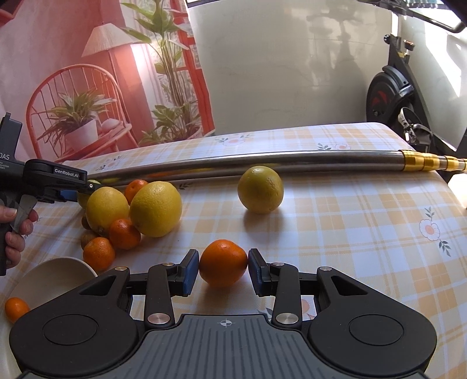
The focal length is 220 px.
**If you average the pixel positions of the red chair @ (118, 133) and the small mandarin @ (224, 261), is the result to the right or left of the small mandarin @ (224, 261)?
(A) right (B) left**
B

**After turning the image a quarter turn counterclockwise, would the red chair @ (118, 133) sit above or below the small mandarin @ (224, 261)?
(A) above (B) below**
B

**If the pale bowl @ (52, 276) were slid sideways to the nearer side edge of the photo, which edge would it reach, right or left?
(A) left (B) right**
A

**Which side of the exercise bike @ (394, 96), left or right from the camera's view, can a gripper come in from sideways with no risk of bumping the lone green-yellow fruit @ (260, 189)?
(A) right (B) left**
A

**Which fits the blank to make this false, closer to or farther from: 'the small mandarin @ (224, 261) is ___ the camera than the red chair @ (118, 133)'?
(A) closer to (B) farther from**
B

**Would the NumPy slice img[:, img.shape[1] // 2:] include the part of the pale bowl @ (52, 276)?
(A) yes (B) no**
B

